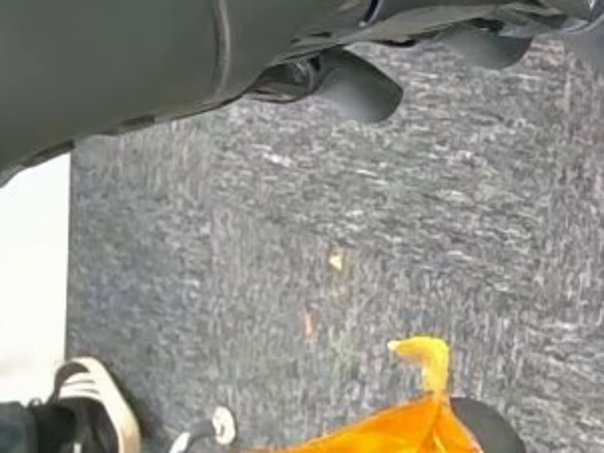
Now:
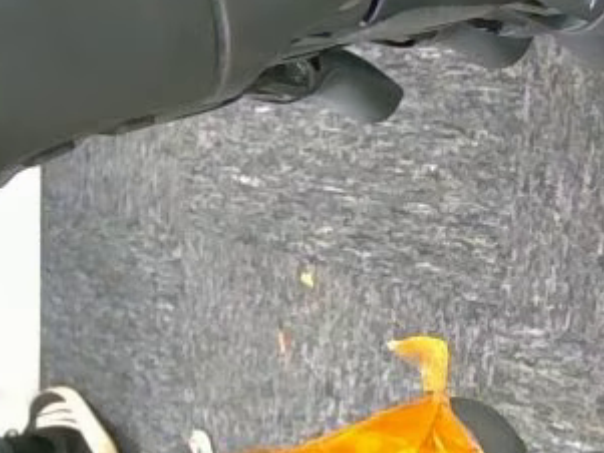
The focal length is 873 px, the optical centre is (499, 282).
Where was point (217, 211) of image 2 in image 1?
[247, 189]
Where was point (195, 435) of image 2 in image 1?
[218, 412]
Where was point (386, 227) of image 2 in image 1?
[418, 213]
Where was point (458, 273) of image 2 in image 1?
[490, 263]
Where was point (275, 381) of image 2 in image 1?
[301, 363]
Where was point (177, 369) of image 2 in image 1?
[202, 345]
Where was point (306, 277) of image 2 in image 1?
[334, 260]
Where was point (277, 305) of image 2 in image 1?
[305, 287]
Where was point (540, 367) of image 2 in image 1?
[571, 362]
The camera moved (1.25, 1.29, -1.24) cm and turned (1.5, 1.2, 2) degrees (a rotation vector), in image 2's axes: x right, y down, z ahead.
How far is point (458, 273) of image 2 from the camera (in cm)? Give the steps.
In image 1: (490, 263)
Lens distortion: small
Corrected for the turn = (490, 263) rotated by (-1.5, -1.2, -2) degrees = (471, 286)
Shift in x = 471 − 458 = 13 px
Pixels from centre = 471 − 499 = -28 px
Depth = (focal length × move right − pixels from centre × move ahead) ÷ shift = (873 × 1.25 − (-28) × (-1.24)) ÷ 13 = (1091.25 − 34.72) ÷ 13 = 1056.53 ÷ 13 = 81.3 cm
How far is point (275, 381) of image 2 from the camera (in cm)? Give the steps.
In image 1: (301, 363)
Lens distortion: small
Corrected for the turn = (301, 363) rotated by (-1.5, -1.2, -2) degrees = (284, 394)
Shift in y = 394 − 381 = 13 px
Pixels from centre = 394 − 282 = 112 px
Depth = (focal length × move down − pixels from centre × move ahead) ÷ shift = (873 × 1.29 − 112 × (-1.24)) ÷ 13 = (1126.17 − (-138.88)) ÷ 13 = 1265.05 ÷ 13 = 97.3 cm
